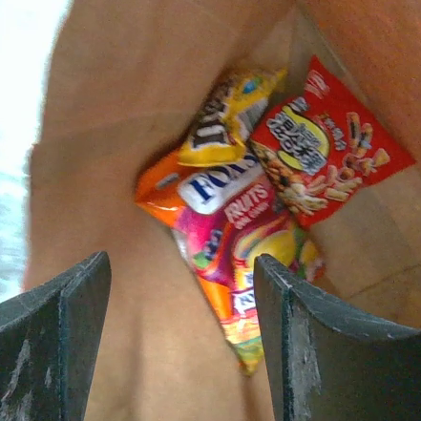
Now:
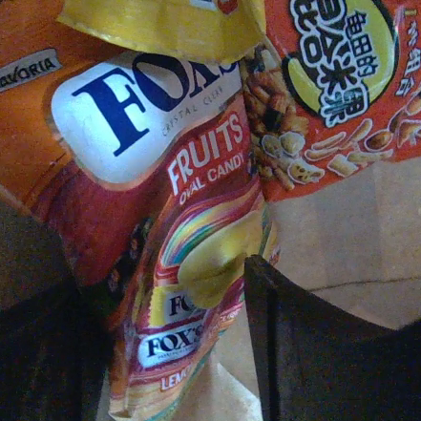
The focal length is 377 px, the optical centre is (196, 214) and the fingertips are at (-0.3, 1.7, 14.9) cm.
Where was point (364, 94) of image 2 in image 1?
[319, 155]
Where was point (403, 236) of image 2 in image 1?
[416, 228]
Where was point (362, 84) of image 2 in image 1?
[316, 151]
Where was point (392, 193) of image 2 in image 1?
[393, 203]
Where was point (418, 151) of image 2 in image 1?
[382, 174]
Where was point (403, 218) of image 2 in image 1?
[409, 216]
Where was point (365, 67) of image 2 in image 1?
[314, 143]
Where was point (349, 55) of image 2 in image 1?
[305, 141]
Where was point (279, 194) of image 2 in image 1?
[306, 219]
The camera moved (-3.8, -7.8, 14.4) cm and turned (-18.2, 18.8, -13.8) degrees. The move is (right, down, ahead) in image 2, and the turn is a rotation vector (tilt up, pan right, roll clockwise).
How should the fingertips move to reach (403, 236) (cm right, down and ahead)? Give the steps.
Same point in image 1: (416, 228)
Lens distortion: small
Corrected for the turn = (416, 228) rotated by (18.2, -18.8, 13.8) degrees = (281, 145)
Disparity in x = 281 − 403 = -122 px
Pixels from centre = 281 − 196 = 85 px
Depth = (focal length × move right − pixels from centre × move ahead) / disparity = (377 × (-3.8) − 85 × 14.4) / (-122) = (-1432.6 − 1224) / (-122) = -2656.6 / (-122) = 21.8 cm
Right of the camera ≈ 12.2 cm
Down from the camera ≈ 1.2 cm
Offset = (right, down, depth) − fingertips = (12.2, 1.2, 21.8) − (-0.3, 1.7, 14.9) = (12.5, -0.5, 6.9) cm
Would closing now pinch that exact spot? no
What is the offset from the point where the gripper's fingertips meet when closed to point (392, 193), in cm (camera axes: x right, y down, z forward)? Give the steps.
Same point in image 1: (393, 203)
Lens distortion: small
Corrected for the turn = (393, 203) rotated by (18.2, -18.8, 13.8) degrees = (270, 117)
Disparity in x = 270 − 392 = -122 px
Pixels from centre = 270 − 196 = 74 px
Depth = (focal length × move right − pixels from centre × move ahead) / disparity = (377 × (-3.8) − 74 × 14.4) / (-122) = (-1432.6 − 1065.6) / (-122) = -2498.2 / (-122) = 20.5 cm
Right of the camera ≈ 10.8 cm
Down from the camera ≈ -1.2 cm
Offset = (right, down, depth) − fingertips = (10.8, -1.2, 20.5) − (-0.3, 1.7, 14.9) = (11.1, -2.9, 5.6) cm
Would closing now pinch that exact spot? no
